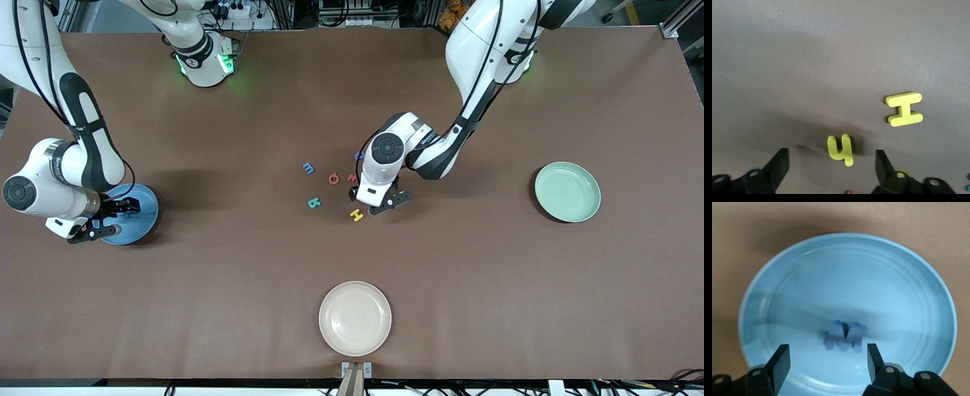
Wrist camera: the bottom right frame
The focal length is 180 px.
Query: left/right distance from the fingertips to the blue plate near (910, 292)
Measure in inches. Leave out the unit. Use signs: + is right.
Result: 3.0
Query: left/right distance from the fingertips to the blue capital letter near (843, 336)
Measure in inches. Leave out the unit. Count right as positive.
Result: 0.5
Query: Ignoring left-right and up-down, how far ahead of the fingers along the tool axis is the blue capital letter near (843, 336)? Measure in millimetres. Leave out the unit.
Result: 16
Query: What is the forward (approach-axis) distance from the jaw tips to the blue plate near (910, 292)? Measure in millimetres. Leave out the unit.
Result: 9
